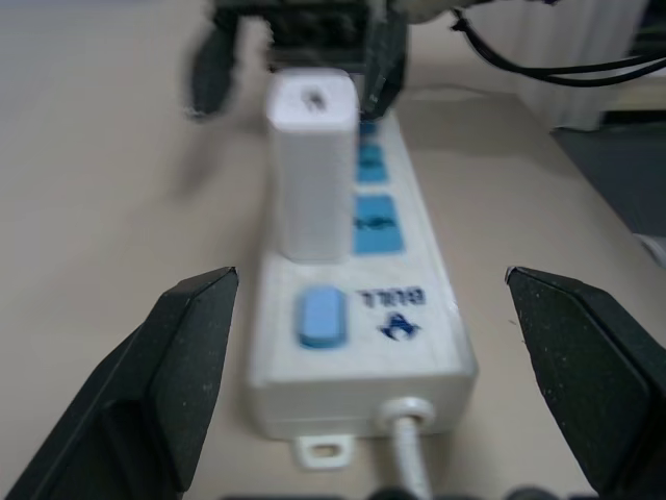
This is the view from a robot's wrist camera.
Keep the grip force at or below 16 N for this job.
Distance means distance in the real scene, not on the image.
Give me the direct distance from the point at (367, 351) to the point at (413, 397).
About 0.018 metres
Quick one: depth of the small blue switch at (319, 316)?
About 0.112 metres
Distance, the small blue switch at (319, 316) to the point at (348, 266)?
About 0.024 metres
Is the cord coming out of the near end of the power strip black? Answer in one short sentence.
No, that cord is white.
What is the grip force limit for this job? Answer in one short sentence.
The grip force limit is 16 N.
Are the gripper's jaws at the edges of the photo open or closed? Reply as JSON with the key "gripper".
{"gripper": "open"}
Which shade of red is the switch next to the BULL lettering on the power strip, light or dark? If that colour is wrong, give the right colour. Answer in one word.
Blue
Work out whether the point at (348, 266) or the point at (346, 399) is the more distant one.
The point at (348, 266)
